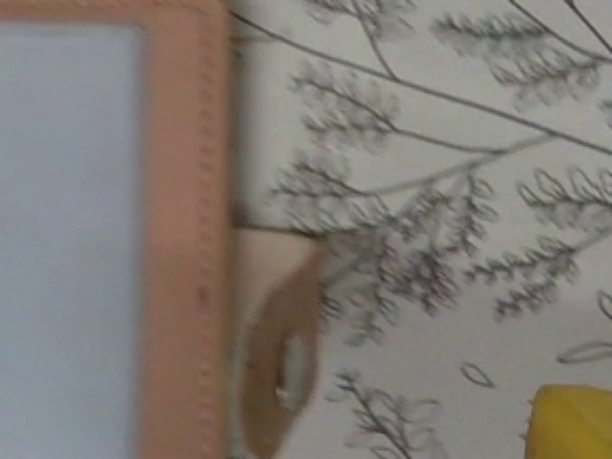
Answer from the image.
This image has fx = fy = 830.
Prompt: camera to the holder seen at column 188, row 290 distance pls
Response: 0.144 m

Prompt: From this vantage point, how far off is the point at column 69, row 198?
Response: 0.146 m

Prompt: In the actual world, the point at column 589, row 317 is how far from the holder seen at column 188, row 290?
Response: 0.066 m

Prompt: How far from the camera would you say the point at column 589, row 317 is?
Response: 0.141 m

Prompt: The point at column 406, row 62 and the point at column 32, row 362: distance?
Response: 0.086 m

